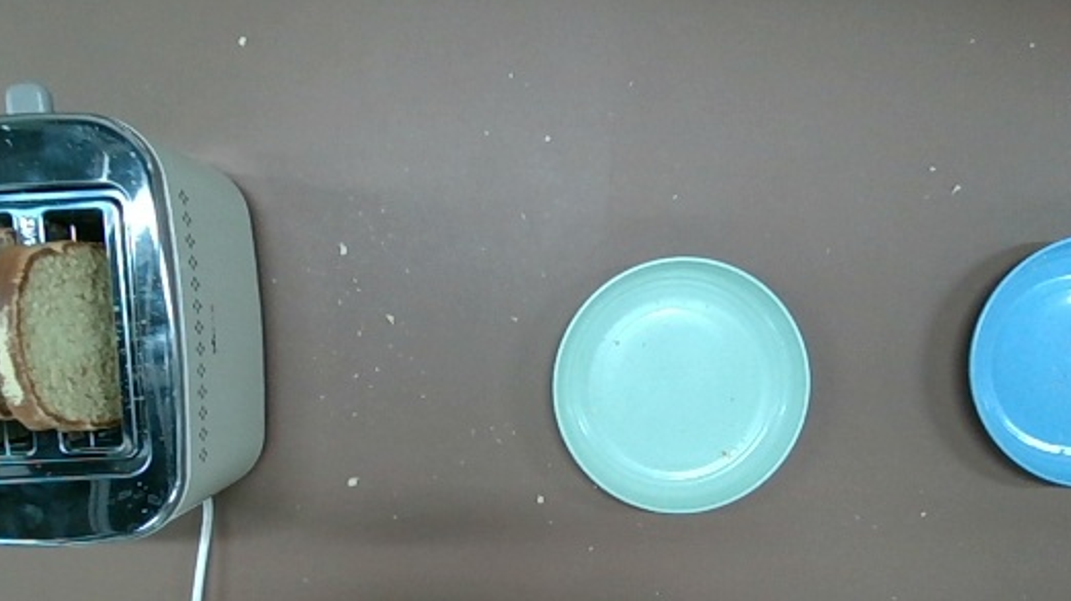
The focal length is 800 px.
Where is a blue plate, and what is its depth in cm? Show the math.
Pixel: (1067, 359)
Opposite edges: (1058, 243), (1058, 483)
Size in the image = 483 − 243 = 240 px
True size ≈ 18.9 cm
Depth = focal length × true size / size in the image = 800 × 18.9 / 240 = 63.0 cm
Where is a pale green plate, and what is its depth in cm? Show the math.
Pixel: (682, 382)
Opposite edges: (589, 478), (773, 294)
Size in the image = √((773 − 589)² + (478 − 294)²) = 260 px
True size ≈ 20.1 cm
Depth = focal length × true size / size in the image = 800 × 20.1 / 260 = 61.8 cm
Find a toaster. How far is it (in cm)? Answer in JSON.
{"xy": [216, 343], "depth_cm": 51.7}
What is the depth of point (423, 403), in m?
0.635
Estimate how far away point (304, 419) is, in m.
0.636
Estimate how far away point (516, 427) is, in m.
0.637
